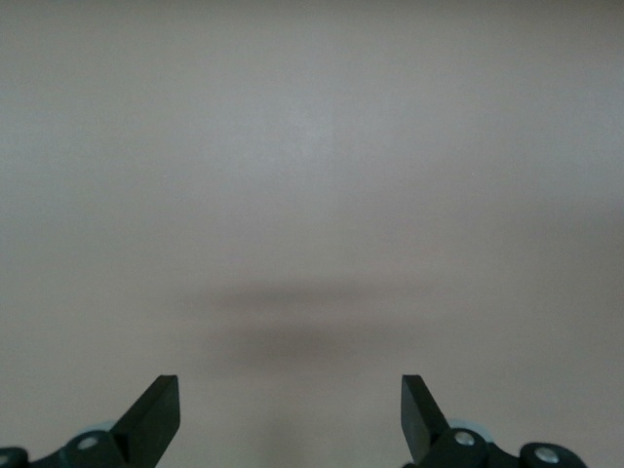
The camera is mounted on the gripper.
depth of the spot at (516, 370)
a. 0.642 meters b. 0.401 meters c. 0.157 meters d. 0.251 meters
a
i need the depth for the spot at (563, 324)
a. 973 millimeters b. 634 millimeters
b
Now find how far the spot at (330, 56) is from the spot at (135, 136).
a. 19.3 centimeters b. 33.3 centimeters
b
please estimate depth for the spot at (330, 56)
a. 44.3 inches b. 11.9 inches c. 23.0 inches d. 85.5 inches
c
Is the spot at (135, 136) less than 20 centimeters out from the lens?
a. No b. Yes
a
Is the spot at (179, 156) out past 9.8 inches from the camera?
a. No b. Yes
b
